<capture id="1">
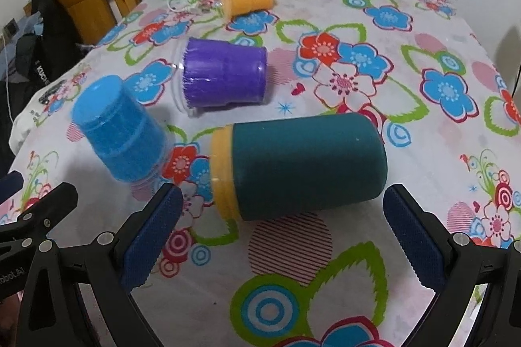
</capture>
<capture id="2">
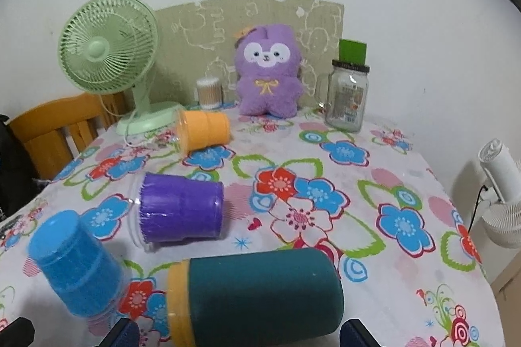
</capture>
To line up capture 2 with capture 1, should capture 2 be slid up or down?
up
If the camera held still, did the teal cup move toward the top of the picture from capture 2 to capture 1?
yes
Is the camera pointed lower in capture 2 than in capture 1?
no
